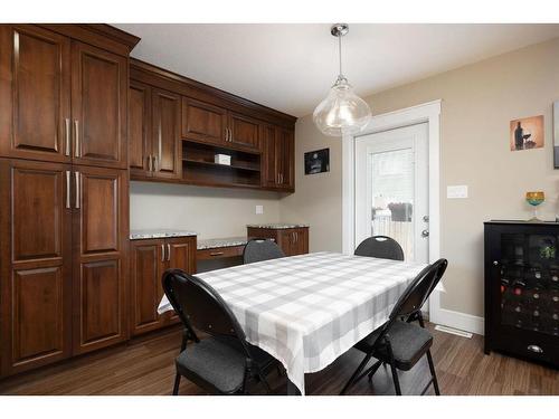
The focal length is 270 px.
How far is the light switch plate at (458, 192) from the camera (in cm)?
259.6
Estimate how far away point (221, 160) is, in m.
3.23
